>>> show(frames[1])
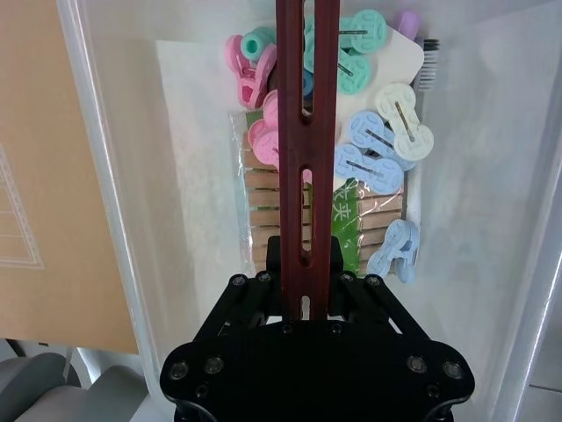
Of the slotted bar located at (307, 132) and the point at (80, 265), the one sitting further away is the point at (80, 265).
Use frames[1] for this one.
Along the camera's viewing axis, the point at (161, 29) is 26.4 centimetres out.
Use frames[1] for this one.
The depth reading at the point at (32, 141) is 37.6 centimetres.
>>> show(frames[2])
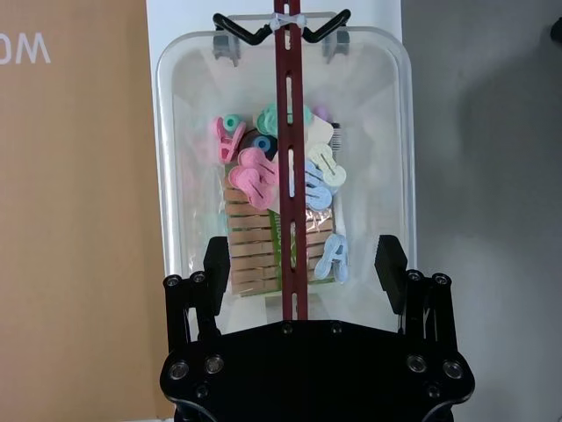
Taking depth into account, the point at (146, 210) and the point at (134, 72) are 17.4 centimetres apart.
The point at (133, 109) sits 43.2 centimetres from the camera.
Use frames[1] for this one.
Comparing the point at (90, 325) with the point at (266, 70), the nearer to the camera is the point at (266, 70).
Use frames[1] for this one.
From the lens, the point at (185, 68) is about 27.6 centimetres away.
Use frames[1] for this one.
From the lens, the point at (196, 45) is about 26.8 centimetres away.
